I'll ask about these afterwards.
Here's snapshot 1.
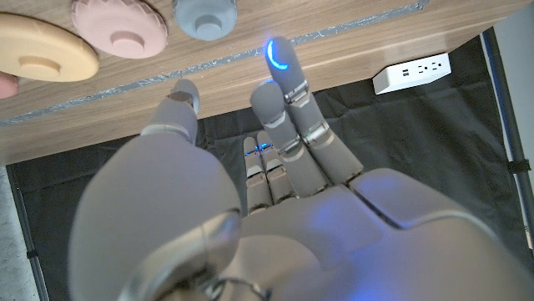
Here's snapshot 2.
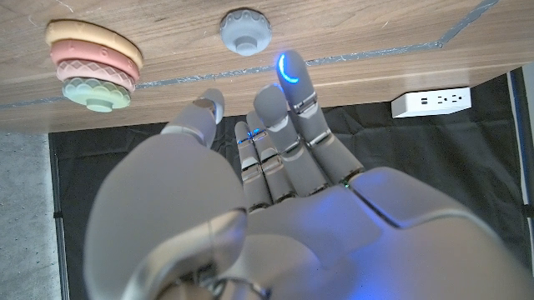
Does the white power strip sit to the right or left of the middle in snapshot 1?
Right.

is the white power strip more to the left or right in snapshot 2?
Right.

